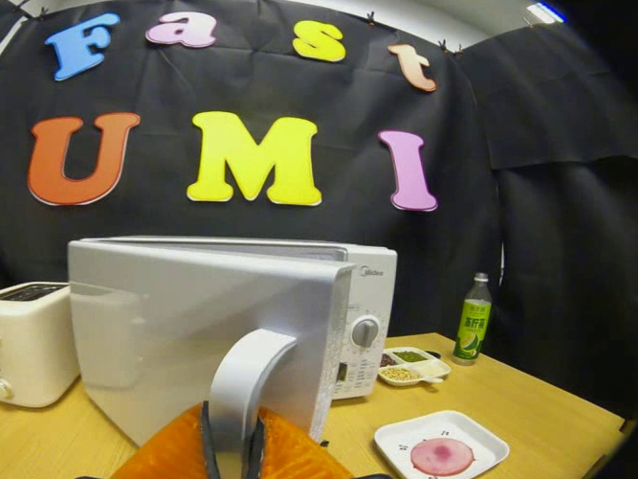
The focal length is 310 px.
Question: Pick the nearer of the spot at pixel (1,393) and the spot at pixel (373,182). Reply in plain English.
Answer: The spot at pixel (1,393), by the look of it.

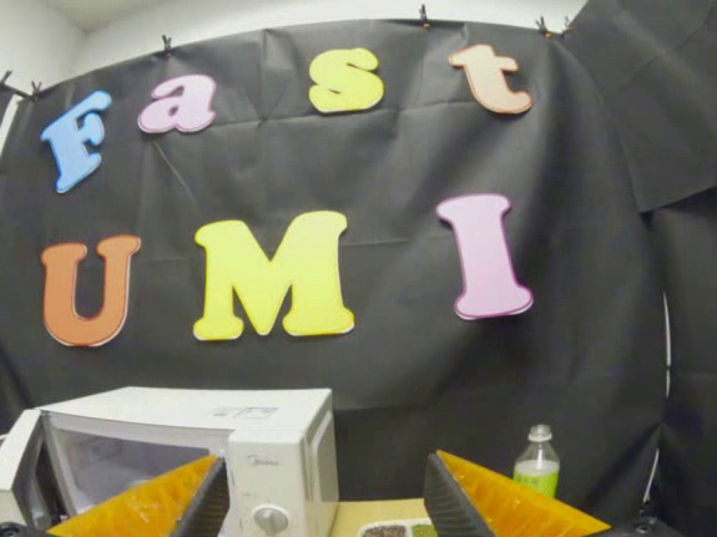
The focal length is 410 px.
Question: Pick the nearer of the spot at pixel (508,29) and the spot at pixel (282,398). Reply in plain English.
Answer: The spot at pixel (282,398), by the look of it.

